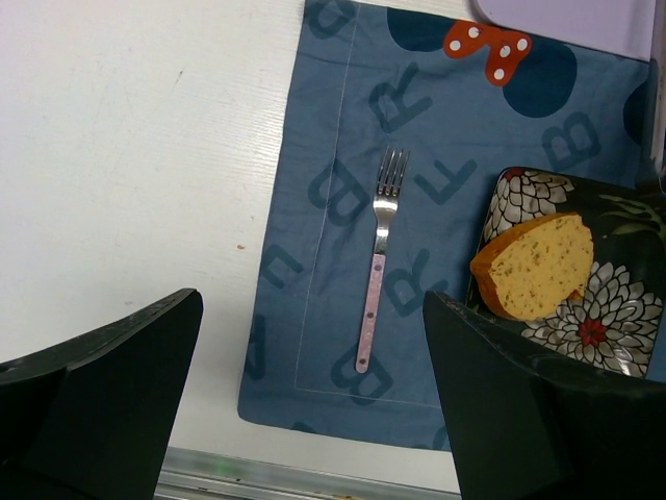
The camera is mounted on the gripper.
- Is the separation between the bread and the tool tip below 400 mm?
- yep
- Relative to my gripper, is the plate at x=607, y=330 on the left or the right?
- right
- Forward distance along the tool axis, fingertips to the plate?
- approximately 115 mm
